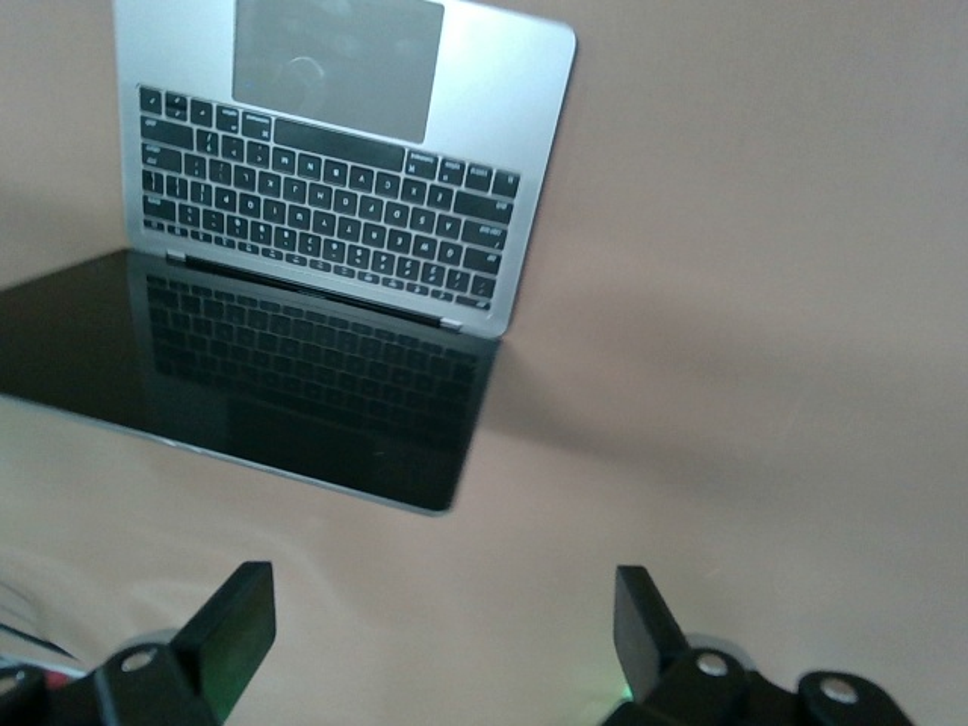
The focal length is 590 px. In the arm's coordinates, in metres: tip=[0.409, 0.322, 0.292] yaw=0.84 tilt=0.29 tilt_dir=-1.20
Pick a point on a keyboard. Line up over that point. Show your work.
Keyboard: pixel (263, 185)
Where the gripper would land: (521, 301)
Gap right in the image ≈ -0.186 m
Gap up in the image ≈ 0.085 m
Image right, in the arm's axes = (cos(yaw), sin(yaw)) = (cos(0.84), sin(0.84)) = (0.667, 0.745)
Image up, in the arm's axes = (-sin(yaw), cos(yaw)) = (-0.745, 0.667)
Move = gap right × image right + gap up × image up = -0.186 × (0.667, 0.745) + 0.085 × (-0.745, 0.667) = (-0.187, -0.082) m
Target = tip + move = (0.409, 0.322) + (-0.187, -0.082) = (0.222, 0.240) m
Distance to move = √((-0.187)² + (-0.082)²) = 0.204 m
Already lined up (within 0.02 m)? 0.204 ≥ 0.02, so no
